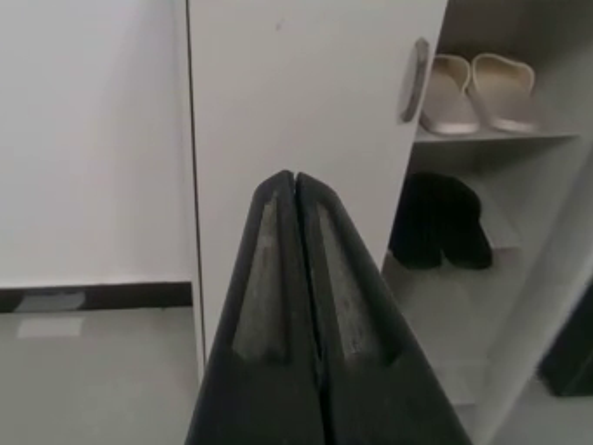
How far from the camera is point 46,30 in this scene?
0.784m

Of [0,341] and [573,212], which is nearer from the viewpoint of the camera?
[573,212]

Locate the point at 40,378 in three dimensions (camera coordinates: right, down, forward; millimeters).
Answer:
(-485, 294, 1039)

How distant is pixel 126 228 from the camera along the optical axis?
3.434ft

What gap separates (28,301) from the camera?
3.666 feet

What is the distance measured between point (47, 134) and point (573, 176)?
0.789m

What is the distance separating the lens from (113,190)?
3.232 ft

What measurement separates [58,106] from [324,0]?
1.657ft

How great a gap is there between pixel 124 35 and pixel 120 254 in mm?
446

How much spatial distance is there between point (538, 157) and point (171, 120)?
0.564 m

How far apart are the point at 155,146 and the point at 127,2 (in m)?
0.243

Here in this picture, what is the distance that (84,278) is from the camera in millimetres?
1113

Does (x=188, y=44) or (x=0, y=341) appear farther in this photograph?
(x=0, y=341)

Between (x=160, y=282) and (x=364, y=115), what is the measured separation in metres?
0.648

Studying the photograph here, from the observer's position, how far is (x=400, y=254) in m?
0.855

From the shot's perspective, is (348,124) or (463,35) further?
(463,35)

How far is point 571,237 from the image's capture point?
2.752 feet

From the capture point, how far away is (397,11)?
1.909 ft

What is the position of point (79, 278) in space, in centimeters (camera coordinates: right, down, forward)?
(-43.9, 11.3, 111.1)

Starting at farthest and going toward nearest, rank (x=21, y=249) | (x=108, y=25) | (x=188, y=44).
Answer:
1. (x=21, y=249)
2. (x=108, y=25)
3. (x=188, y=44)

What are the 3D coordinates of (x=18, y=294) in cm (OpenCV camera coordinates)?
(-56.3, 14.5, 110.3)

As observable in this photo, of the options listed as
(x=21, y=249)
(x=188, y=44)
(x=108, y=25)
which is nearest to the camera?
(x=188, y=44)

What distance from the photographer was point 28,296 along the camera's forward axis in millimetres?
1111
